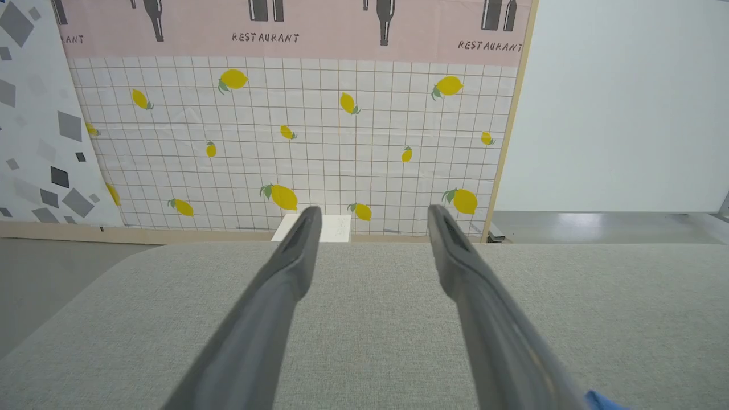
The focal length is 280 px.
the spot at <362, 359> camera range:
235 millimetres
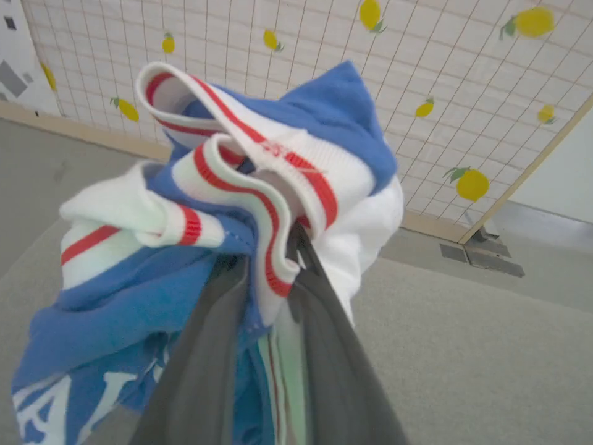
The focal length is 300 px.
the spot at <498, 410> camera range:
267 millimetres
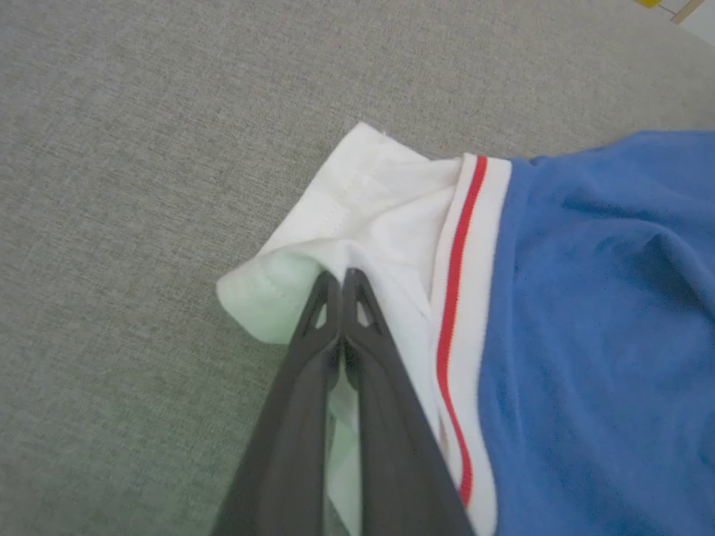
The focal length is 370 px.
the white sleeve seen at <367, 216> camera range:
139 millimetres
